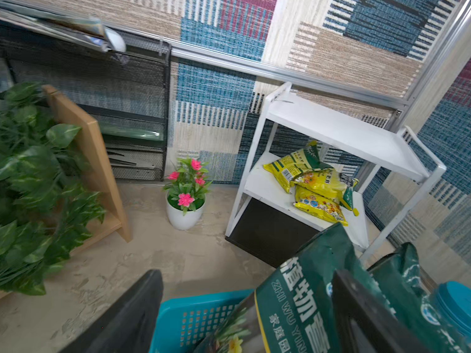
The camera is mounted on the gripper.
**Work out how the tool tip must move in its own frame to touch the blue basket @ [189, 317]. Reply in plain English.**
Looks like 4 inches to the left, 10 inches down and 5 inches forward.

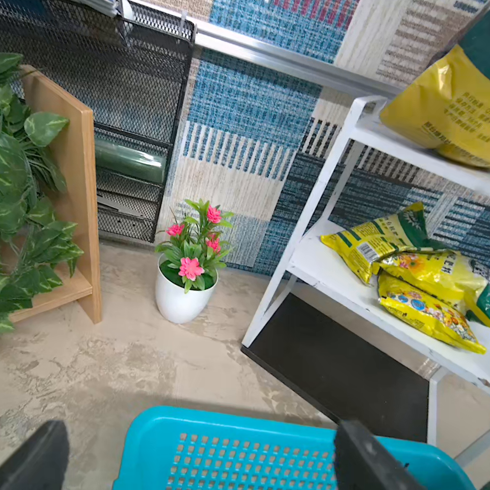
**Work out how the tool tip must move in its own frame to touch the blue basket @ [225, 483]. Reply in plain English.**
Looks like 1 inch to the right, 10 inches down and 5 inches forward.

